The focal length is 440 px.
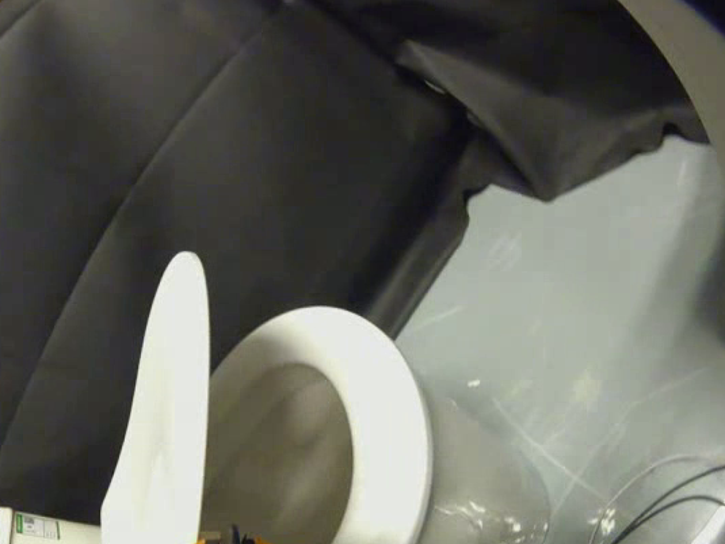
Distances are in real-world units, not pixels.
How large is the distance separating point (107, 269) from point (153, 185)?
16.6 cm

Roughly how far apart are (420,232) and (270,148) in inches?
14.40

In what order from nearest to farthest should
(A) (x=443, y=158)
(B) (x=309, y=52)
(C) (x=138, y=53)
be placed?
1. (C) (x=138, y=53)
2. (B) (x=309, y=52)
3. (A) (x=443, y=158)

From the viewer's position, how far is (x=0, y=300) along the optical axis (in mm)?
506

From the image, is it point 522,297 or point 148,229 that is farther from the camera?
point 522,297

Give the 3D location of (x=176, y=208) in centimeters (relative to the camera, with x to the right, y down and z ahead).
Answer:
(-27.7, -12.3, 64.3)

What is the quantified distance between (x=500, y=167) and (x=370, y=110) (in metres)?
0.34

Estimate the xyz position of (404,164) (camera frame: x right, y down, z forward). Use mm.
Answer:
(94, -245, 870)

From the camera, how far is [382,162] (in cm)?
84.0

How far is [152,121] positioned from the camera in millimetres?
600

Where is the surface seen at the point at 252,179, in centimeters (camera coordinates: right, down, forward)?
(-16.8, -17.7, 70.3)

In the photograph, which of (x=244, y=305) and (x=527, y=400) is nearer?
(x=527, y=400)

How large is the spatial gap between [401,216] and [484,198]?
0.696ft

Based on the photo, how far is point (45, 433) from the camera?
0.56 meters

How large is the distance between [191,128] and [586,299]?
0.68 meters

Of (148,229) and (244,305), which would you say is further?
(244,305)

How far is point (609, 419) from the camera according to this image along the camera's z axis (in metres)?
0.53

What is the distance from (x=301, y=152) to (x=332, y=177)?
76 millimetres

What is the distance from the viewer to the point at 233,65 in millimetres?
650

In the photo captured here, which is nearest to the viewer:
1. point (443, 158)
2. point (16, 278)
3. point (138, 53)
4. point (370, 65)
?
point (16, 278)

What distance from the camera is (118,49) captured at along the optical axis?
546 millimetres

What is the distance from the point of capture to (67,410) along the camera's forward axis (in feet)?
1.90

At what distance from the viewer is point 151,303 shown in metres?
0.64
